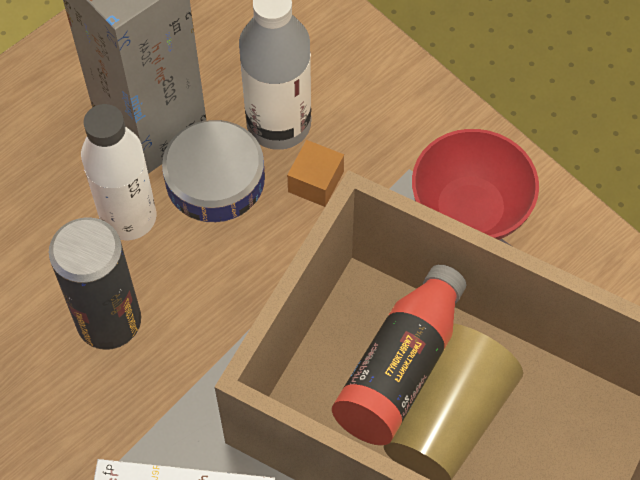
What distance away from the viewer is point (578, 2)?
7.832 ft

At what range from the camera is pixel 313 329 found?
1126 millimetres

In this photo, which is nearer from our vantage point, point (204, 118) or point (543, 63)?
point (204, 118)

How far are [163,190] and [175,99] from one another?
0.090 metres

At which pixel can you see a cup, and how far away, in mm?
(455,405), 1020 mm

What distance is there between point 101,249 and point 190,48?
0.188m

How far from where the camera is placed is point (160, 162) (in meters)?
1.199

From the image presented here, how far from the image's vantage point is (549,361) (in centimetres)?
111.3

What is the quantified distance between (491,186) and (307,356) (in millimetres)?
220

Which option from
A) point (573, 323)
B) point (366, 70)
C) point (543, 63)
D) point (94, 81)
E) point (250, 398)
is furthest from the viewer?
point (543, 63)

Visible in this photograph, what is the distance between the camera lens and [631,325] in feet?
3.317

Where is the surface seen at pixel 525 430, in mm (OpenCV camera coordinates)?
(160, 148, 1086)

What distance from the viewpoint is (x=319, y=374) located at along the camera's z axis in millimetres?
1108

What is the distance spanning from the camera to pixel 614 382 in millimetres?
1101

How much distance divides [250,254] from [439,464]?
259 mm

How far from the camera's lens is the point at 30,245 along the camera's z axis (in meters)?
1.168

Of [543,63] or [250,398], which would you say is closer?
[250,398]

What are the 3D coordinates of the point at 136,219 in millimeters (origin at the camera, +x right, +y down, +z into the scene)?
(-150, -17, 1143)
